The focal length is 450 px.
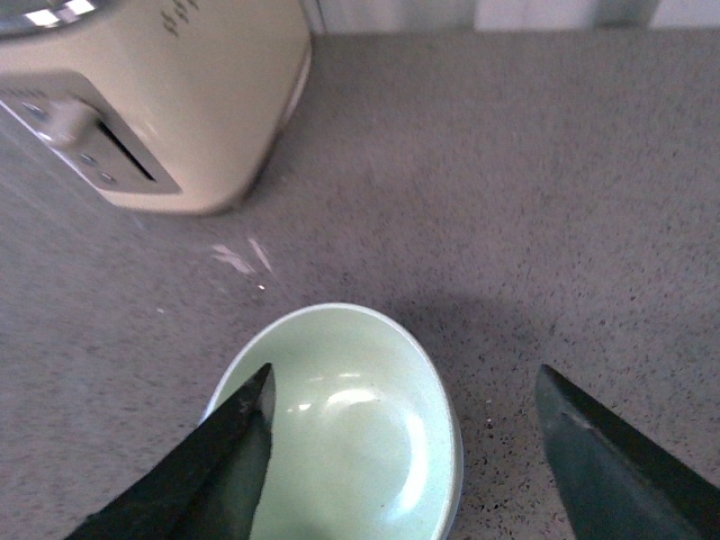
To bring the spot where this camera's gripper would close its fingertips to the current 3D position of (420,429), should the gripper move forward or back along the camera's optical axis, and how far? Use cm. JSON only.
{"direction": "forward", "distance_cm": 13.9}

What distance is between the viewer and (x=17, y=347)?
0.335 metres

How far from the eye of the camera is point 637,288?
25.9cm

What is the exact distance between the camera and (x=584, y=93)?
338 millimetres

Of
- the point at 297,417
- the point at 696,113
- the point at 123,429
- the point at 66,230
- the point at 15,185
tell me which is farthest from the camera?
the point at 15,185

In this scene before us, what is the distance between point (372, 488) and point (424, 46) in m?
0.365

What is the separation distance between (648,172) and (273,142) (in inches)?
11.16

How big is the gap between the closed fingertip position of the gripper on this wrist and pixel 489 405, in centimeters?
16.7

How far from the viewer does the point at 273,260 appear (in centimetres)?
32.5

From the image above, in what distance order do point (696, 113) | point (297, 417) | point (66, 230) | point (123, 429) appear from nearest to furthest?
point (297, 417)
point (123, 429)
point (696, 113)
point (66, 230)

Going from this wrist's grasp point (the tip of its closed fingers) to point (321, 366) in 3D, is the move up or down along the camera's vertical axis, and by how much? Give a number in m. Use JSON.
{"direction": "down", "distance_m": 0.027}

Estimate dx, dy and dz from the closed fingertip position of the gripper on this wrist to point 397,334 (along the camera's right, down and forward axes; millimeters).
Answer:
(9, 5, 107)

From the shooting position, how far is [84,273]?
13.97 inches

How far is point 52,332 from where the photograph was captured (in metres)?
0.334

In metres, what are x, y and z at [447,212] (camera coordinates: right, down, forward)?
(0.060, -0.044, 0.312)

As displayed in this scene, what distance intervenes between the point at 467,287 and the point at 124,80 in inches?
8.85

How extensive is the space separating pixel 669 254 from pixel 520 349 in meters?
0.108

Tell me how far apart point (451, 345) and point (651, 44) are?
0.292 meters

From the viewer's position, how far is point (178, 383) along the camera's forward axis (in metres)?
0.293

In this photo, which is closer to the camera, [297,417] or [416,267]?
[297,417]

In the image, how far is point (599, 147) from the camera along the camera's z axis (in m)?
0.311

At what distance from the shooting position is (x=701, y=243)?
26.3 cm

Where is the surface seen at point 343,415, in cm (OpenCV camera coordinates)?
(-1.0, 7.9, 25.3)

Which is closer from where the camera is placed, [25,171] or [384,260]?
[384,260]

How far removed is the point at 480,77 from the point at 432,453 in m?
0.299

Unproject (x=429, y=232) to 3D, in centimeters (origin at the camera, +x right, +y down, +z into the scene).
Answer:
(4.7, -3.0, 30.8)

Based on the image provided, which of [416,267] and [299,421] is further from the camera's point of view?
[416,267]
